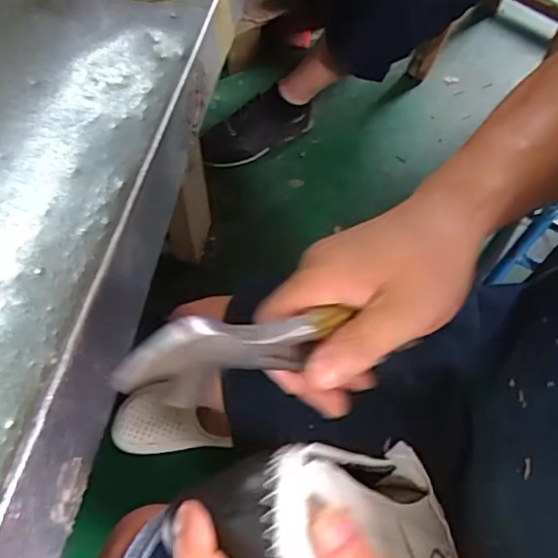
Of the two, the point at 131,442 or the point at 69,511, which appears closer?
the point at 69,511

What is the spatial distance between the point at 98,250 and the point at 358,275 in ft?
0.532

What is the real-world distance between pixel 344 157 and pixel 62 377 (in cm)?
103.5

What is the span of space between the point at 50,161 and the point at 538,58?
1390mm

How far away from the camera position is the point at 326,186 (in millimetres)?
1231

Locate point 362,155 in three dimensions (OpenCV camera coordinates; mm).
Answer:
(180, -268, 1266)

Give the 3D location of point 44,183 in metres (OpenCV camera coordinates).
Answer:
(-0.152, -0.062, 0.375)

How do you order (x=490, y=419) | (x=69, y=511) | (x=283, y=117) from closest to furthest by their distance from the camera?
(x=69, y=511)
(x=490, y=419)
(x=283, y=117)

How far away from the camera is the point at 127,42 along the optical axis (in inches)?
16.82

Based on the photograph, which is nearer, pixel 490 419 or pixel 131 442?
pixel 490 419

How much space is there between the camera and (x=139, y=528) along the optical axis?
0.452m

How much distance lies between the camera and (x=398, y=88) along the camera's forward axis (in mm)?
1341

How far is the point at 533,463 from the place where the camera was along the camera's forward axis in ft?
1.042

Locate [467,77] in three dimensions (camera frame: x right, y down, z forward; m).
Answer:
(0.441, -0.475, 1.383)

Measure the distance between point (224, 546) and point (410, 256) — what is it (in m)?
0.155

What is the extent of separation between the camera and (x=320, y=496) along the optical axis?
0.261 m

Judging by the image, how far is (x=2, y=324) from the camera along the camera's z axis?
0.331 metres

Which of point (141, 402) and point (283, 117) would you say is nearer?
point (141, 402)

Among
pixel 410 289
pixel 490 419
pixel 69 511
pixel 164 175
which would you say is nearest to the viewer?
pixel 410 289

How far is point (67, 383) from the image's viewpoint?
317mm

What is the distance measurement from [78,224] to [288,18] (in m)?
1.135

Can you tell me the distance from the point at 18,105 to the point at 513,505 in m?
0.402

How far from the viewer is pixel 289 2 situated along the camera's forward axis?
132.0 cm
